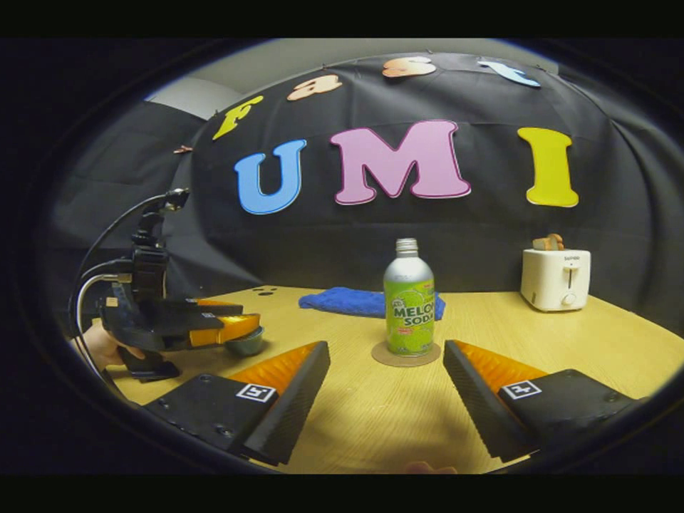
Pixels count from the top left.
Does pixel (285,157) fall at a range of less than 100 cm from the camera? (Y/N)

Y

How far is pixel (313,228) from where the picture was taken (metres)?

0.699 m

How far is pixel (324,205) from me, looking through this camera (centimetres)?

66.6 cm

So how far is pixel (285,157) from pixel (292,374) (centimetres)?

74.6 cm

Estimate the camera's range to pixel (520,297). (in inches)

17.9 in

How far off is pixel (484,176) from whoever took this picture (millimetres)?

466 mm

